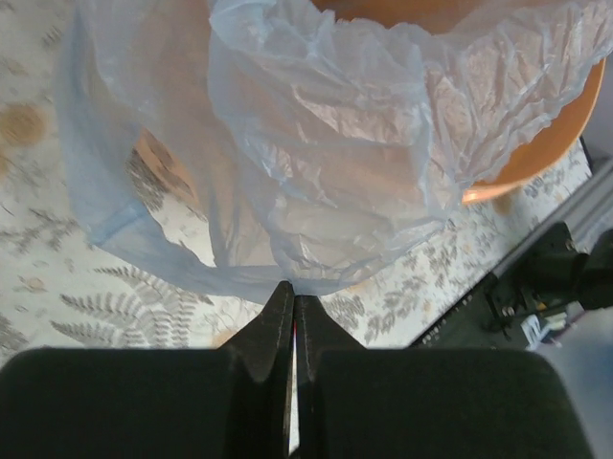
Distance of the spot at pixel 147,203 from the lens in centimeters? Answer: About 33.0 cm from the camera.
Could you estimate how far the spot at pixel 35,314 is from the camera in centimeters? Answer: About 28.8 cm.
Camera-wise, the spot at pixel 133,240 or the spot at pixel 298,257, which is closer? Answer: Should be the spot at pixel 298,257.
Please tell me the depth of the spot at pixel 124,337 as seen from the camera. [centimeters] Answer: Depth: 31.4 cm.
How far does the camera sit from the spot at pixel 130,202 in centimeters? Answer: Approximately 31.7 cm.
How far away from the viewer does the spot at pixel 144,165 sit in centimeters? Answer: Somewhere near 33.0 cm.
